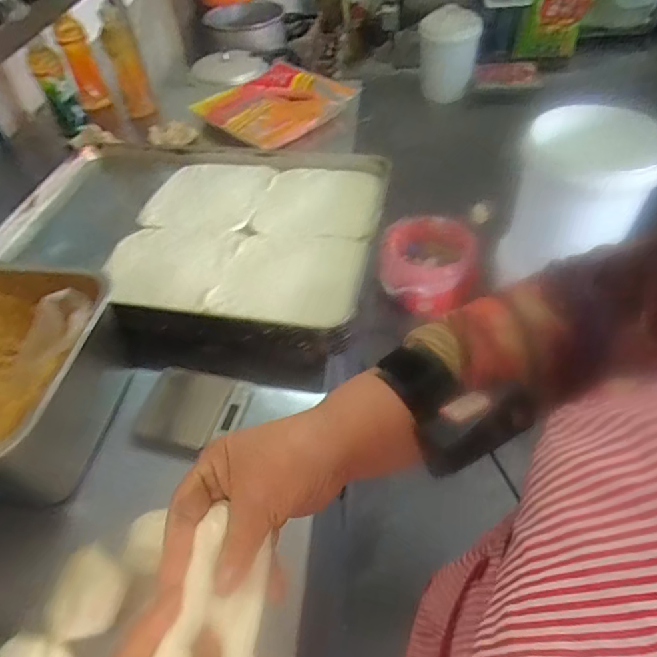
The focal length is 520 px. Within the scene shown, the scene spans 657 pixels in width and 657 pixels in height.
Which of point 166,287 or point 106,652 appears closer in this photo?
point 106,652

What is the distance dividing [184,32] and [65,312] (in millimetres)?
1994

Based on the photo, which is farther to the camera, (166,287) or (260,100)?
(260,100)

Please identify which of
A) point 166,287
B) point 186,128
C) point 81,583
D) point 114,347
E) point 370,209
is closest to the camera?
point 81,583

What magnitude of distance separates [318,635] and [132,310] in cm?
84.7

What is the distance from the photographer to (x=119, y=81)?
1192 mm

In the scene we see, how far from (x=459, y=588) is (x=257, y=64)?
72.72 inches

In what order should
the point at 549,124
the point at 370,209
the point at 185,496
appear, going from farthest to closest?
the point at 549,124 > the point at 370,209 > the point at 185,496

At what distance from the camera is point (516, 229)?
156.3cm

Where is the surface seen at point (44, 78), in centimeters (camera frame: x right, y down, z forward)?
(-56.5, -49.6, 102.4)

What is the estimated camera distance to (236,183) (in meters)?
0.901

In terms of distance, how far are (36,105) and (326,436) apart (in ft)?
4.299

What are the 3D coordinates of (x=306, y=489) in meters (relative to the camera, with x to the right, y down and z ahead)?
(-0.012, 0.090, 0.289)

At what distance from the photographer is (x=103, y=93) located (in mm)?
1268

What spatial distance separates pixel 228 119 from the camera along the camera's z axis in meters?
1.086

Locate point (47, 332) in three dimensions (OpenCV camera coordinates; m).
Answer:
(-0.259, 0.003, 0.476)

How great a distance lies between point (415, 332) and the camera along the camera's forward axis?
355mm

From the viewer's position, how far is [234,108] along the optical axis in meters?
1.141

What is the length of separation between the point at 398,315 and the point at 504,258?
38.4 centimetres

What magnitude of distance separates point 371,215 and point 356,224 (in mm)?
29

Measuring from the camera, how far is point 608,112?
1416 mm

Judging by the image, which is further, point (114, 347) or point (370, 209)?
point (370, 209)

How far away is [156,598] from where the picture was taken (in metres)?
0.260
